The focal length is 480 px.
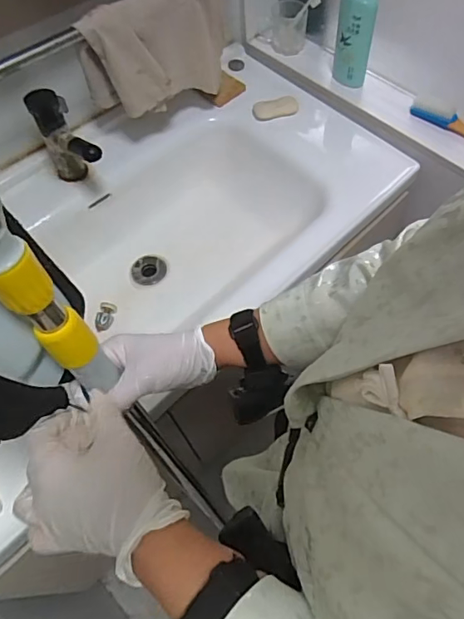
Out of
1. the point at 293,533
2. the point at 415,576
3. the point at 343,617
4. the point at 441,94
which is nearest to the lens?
the point at 415,576

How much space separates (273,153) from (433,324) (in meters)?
0.704

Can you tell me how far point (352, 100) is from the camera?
913 millimetres

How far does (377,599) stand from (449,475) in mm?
66

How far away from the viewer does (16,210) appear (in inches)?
32.61

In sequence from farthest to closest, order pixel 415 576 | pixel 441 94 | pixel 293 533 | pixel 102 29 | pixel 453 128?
pixel 441 94 → pixel 453 128 → pixel 102 29 → pixel 293 533 → pixel 415 576

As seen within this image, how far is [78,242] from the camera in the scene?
876mm

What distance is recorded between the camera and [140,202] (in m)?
0.893

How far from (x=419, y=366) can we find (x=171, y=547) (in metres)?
0.203

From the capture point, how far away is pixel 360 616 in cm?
23.4

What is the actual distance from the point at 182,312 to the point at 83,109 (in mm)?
416

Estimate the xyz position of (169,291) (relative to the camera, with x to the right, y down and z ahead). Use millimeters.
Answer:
(-112, -38, 909)

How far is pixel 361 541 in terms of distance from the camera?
249 mm

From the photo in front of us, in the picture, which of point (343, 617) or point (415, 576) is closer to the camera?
point (415, 576)

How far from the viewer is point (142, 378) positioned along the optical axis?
0.437m

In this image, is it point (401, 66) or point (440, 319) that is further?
point (401, 66)

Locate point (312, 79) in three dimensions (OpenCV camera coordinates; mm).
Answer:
(179, -516, 1001)

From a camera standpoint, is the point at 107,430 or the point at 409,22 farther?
the point at 409,22

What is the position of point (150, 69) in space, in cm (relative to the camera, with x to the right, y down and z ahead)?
(-12.6, -37.6, 72.7)

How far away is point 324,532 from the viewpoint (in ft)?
0.928

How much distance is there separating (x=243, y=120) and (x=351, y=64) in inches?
9.49

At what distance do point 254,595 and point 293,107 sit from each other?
82.5 cm

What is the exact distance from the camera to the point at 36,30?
708 millimetres
